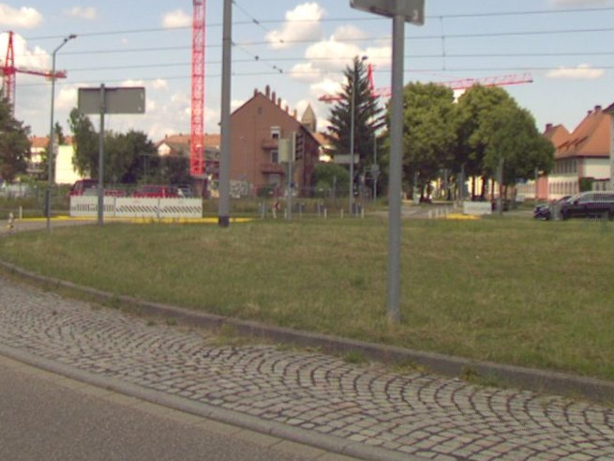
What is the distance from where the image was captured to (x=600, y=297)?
1080 centimetres

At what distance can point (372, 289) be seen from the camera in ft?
35.6

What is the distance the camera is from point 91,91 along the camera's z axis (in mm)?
26206

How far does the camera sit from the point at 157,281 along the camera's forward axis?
1136 centimetres

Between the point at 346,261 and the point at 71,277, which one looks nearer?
the point at 71,277

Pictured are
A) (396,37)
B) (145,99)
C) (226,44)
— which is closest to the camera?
(396,37)

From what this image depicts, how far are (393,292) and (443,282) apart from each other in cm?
120

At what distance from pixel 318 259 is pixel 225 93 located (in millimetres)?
14393

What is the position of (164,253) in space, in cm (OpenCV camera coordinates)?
(-242, 38, 1576)

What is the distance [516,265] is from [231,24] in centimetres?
1689

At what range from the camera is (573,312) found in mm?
9337

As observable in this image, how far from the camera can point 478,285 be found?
11.3 metres

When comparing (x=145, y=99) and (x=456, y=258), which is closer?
(x=456, y=258)

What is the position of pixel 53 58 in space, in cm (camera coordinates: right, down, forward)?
(-1500, -984, 5352)

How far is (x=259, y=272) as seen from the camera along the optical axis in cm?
1245

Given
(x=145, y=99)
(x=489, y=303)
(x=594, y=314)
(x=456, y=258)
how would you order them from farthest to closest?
(x=145, y=99)
(x=456, y=258)
(x=489, y=303)
(x=594, y=314)

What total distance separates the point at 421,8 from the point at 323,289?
332 centimetres

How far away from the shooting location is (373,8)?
832 centimetres

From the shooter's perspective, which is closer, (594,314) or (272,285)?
(594,314)

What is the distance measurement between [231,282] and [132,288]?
1269 mm

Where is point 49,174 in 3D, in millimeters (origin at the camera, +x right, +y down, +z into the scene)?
(-15223, -3129, 53715)

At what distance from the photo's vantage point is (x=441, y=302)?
9889mm

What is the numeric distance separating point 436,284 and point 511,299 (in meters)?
1.51
